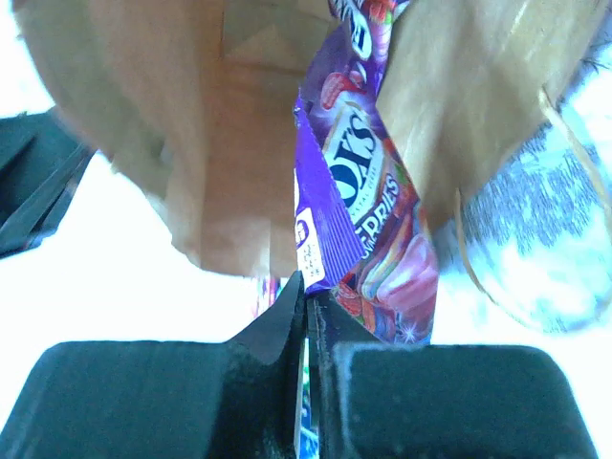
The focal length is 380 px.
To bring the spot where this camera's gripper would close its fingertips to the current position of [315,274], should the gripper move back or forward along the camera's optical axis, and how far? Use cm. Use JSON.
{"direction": "back", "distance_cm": 2.7}

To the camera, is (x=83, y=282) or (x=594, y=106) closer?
(x=594, y=106)

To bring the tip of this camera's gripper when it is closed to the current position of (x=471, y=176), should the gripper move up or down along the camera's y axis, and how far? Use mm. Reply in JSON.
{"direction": "up", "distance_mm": 51}

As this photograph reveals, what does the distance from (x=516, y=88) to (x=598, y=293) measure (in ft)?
0.34

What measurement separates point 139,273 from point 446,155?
0.67 meters

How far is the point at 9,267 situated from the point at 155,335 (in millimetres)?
287

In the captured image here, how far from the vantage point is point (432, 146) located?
9.56 inches

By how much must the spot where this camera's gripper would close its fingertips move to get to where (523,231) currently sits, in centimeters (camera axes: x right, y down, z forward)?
(10.5, -2.0, 3.1)

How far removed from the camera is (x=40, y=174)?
191mm

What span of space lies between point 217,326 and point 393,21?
0.66 m

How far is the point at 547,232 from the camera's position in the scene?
0.554ft

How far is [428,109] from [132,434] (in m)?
0.25

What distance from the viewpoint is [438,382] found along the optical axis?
0.105ft

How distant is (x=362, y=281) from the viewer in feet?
0.52

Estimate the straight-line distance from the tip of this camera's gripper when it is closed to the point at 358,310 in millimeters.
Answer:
23

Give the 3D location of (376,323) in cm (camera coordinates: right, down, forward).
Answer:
(2.8, 3.8, 15.6)

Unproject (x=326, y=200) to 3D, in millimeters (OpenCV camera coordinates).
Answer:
(6, -12, 129)

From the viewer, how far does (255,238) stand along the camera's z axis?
31.6cm

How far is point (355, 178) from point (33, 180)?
16.4 cm

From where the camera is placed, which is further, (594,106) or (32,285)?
(32,285)

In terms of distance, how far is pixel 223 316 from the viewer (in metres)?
0.77

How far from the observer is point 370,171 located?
16.4cm

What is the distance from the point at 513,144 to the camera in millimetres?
185

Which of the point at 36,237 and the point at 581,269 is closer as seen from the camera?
the point at 581,269

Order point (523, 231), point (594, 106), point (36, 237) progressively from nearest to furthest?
point (594, 106) < point (523, 231) < point (36, 237)

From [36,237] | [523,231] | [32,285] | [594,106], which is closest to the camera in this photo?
[594,106]

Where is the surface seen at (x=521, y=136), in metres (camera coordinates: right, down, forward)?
(0.103, -0.048, 0.181)
